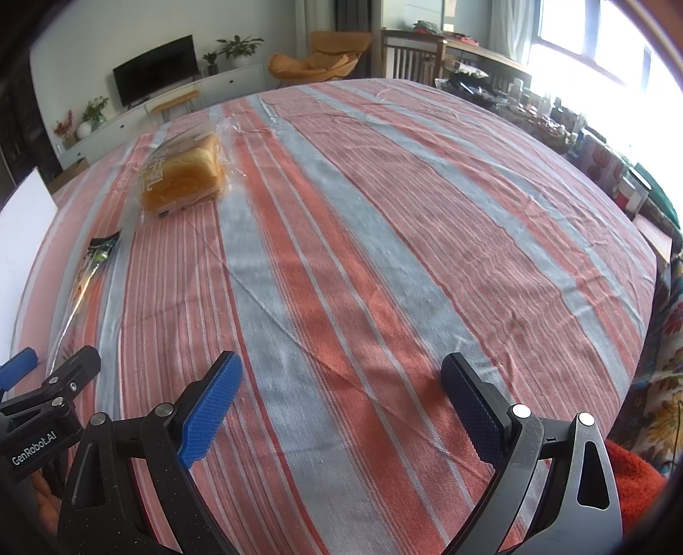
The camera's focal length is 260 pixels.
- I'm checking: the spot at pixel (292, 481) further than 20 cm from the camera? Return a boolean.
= False
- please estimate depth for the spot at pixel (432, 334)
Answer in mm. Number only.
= 124
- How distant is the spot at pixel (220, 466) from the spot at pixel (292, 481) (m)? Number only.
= 0.033
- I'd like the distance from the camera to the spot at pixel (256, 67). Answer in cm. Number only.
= 185.0
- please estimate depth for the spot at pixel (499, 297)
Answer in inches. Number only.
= 5.3
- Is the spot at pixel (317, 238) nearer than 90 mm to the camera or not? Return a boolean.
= False
